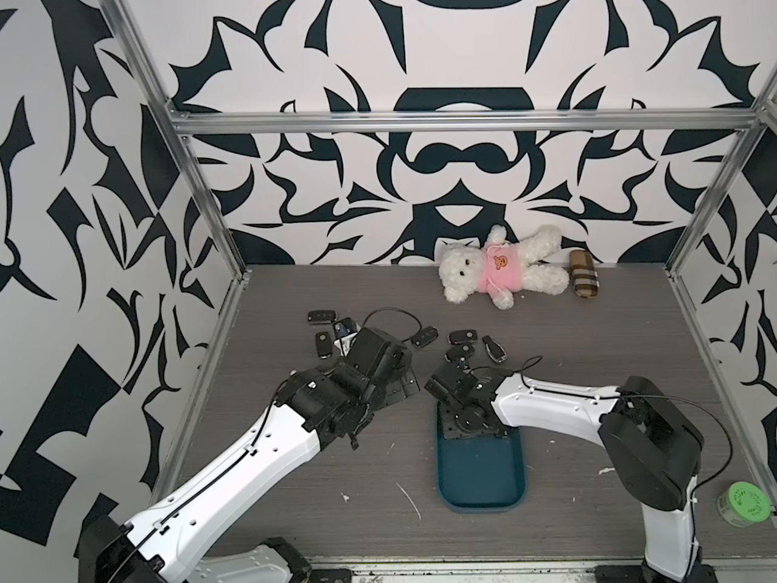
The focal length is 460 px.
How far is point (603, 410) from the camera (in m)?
0.528
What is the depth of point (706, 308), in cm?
115.8
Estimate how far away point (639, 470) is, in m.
0.494
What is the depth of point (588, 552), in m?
0.806
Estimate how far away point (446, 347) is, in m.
1.061
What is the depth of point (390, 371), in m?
0.589
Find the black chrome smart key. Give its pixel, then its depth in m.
(494, 349), 1.051 m
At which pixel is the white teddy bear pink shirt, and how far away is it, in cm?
(502, 268), 111.2 cm
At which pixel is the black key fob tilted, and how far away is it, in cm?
(423, 337), 106.3 cm
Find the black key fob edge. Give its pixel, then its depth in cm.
(456, 338), 106.5 cm
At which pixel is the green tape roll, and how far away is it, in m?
(742, 504), 0.805 m
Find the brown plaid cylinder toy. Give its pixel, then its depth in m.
(585, 279), 1.160 m
